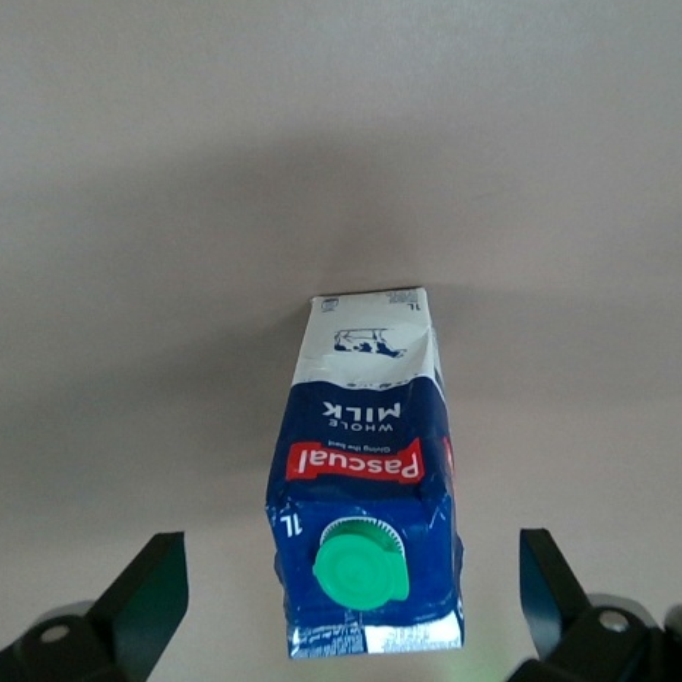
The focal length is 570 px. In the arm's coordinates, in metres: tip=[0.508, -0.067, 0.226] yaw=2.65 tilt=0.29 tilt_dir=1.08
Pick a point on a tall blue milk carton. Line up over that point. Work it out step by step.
Tall blue milk carton: at (359, 485)
Going straight down, the gripper lands at: (367, 309)
Offset right in the image ≈ 0.000 m
Offset up in the image ≈ -0.019 m
Image right, in the arm's axes = (cos(yaw), sin(yaw)) = (cos(2.65), sin(2.65)) = (-0.882, 0.472)
Image up, in the arm's axes = (-sin(yaw), cos(yaw)) = (-0.472, -0.882)
Move = offset right × image right + offset up × image up = 0.000 × (-0.882, 0.472) + (-0.019) × (-0.472, -0.882) = (0.009, 0.017) m
Target = tip + move = (0.508, -0.067) + (0.009, 0.017) = (0.517, -0.050) m
Distance to move = √(0.009² + 0.017²) = 0.019 m
Lined up before moving (within 0.02 m)? 0.019 < 0.02, so yes
